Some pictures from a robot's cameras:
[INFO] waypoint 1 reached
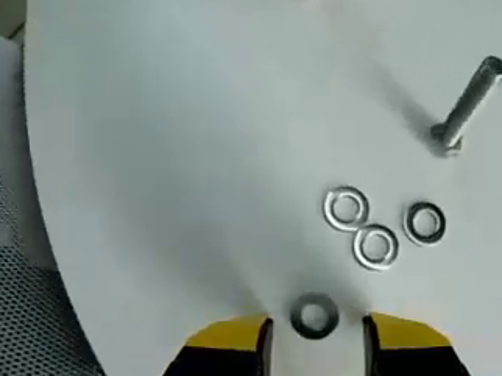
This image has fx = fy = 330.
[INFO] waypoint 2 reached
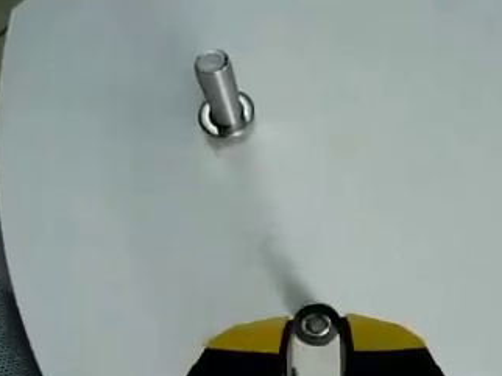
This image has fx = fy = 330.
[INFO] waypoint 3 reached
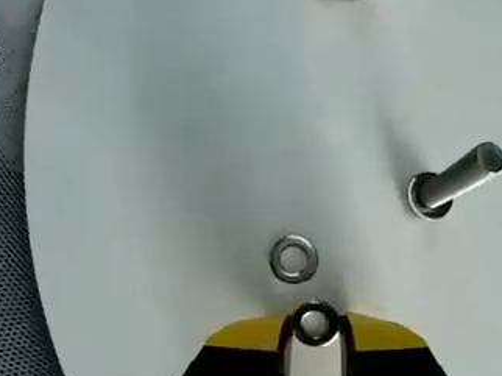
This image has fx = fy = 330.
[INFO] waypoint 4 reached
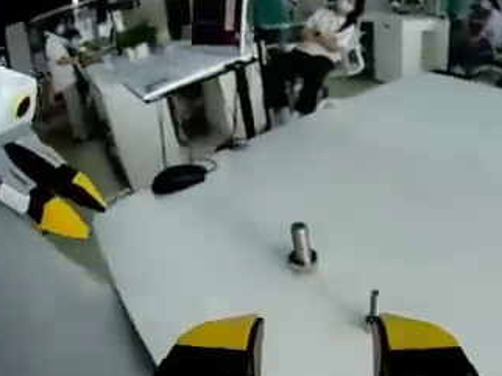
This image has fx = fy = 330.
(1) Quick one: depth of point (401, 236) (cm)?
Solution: ~40.4 centimeters.
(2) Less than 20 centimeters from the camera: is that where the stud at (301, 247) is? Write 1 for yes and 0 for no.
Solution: 0
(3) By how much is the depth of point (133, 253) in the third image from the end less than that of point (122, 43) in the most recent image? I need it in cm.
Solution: 311.6 centimeters.
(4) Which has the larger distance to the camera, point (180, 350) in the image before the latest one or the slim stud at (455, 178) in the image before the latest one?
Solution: Point (180, 350) in the image before the latest one.
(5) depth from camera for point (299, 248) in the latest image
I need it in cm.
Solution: ~37.5 centimeters.
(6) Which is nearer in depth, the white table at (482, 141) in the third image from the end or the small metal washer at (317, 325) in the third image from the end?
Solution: The small metal washer.
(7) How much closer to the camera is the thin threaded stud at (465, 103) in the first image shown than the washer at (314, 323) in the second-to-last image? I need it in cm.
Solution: 2.0 centimeters.
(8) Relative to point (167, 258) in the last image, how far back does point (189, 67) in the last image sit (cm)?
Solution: ~29.0 centimeters.
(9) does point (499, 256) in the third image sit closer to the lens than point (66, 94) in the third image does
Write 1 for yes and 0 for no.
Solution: 1
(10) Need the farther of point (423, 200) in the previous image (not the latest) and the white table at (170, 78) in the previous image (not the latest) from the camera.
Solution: The white table at (170, 78) in the previous image (not the latest).
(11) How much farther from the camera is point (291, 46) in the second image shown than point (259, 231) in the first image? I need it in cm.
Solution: 10.2 centimeters.
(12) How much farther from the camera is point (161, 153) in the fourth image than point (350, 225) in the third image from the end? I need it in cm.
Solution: 208.3 centimeters.
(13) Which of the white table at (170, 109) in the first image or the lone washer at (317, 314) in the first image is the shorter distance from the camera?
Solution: The lone washer.
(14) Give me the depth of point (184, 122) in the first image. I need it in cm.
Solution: ~16.0 centimeters.
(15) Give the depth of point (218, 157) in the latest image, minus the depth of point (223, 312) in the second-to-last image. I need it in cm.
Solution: 57.8 centimeters.
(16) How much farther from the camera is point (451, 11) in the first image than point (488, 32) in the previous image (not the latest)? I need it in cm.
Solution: 2.1 centimeters.
